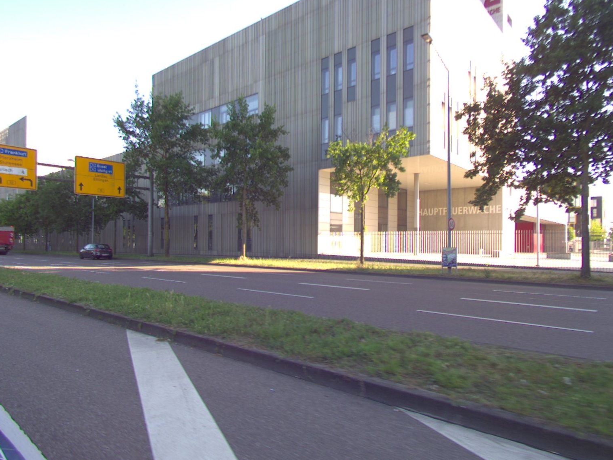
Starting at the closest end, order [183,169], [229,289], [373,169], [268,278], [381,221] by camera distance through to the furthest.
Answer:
[229,289] < [268,278] < [373,169] < [183,169] < [381,221]

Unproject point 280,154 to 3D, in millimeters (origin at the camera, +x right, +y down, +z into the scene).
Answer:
(-1794, -5138, 28005)

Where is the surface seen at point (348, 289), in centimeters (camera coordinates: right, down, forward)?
(141, 193, 1348)

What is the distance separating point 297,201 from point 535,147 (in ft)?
68.7

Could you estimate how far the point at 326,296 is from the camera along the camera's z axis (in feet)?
36.9

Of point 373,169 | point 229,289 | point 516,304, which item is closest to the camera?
point 516,304

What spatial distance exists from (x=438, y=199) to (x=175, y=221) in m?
29.8

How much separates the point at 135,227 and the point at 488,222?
42.4 metres

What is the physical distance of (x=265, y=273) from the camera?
21859 mm

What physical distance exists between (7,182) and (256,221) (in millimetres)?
17729

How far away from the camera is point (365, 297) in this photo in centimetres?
1132

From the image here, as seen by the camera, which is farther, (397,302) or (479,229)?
(479,229)

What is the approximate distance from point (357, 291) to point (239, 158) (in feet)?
56.6

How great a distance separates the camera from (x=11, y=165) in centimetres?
2877

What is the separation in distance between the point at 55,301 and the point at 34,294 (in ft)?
5.94

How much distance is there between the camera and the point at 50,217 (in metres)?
52.4

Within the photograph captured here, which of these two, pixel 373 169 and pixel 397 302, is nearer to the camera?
pixel 397 302

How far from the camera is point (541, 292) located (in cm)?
1331

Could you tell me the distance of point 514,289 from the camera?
14.3 m

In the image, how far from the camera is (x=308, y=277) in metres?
19.2

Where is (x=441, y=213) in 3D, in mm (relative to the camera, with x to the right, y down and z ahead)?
(14959, -1727, 44675)

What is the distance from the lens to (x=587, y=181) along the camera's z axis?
17870 mm

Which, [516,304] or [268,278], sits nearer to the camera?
[516,304]
